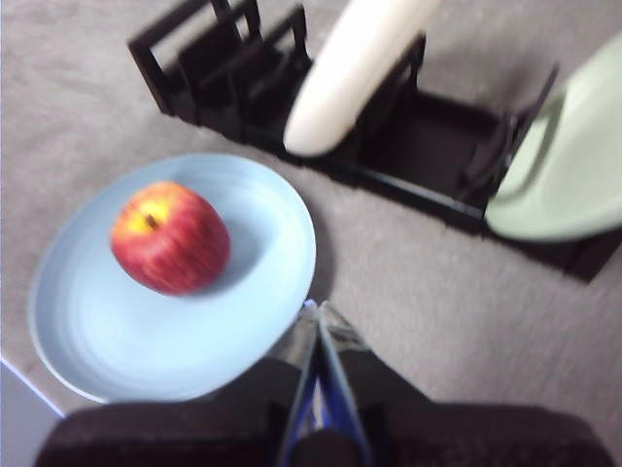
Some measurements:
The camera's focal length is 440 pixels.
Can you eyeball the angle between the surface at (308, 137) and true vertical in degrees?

19

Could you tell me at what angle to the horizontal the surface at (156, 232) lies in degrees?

2

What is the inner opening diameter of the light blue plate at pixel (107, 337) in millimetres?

189

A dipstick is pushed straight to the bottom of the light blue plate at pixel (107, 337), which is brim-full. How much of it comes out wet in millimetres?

21

